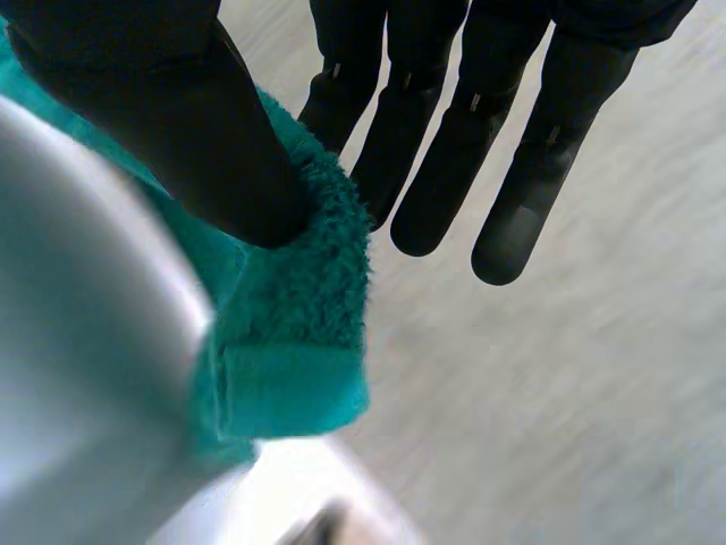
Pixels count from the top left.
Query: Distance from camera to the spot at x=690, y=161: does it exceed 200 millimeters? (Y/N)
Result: Y
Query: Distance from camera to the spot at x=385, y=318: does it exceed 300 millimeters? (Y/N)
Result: Y
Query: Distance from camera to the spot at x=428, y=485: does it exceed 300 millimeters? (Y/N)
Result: Y
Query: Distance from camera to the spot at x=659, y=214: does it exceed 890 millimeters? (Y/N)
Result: N
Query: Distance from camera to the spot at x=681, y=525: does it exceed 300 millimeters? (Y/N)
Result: Y
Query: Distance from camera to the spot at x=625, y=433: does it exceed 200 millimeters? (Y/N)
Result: Y
